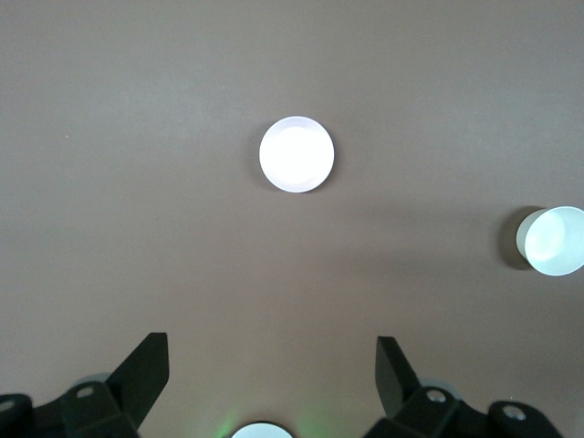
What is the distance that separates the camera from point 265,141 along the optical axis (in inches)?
23.00

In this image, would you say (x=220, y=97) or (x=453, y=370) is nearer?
(x=220, y=97)

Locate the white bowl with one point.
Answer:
(551, 240)

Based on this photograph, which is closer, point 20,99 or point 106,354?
point 20,99

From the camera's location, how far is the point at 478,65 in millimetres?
579

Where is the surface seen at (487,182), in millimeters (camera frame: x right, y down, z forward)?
(334, -69, 609)

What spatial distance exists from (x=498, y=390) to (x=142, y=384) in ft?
2.445

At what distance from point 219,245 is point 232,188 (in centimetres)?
10.4

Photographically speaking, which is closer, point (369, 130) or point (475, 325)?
point (369, 130)

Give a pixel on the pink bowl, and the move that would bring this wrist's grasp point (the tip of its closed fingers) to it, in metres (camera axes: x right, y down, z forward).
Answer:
[297,154], offset (0.016, -0.179, 0.441)

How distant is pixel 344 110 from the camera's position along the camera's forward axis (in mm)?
594

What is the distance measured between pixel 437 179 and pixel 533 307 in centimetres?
30.1

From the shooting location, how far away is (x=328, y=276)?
0.638 metres

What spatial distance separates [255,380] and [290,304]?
0.554ft

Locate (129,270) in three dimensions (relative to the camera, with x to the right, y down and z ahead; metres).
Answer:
(-0.302, 0.087, 0.642)

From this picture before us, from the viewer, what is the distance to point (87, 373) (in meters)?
0.675

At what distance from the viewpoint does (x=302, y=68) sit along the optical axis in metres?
0.584

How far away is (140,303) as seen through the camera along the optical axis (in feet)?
2.136

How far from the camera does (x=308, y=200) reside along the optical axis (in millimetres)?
619
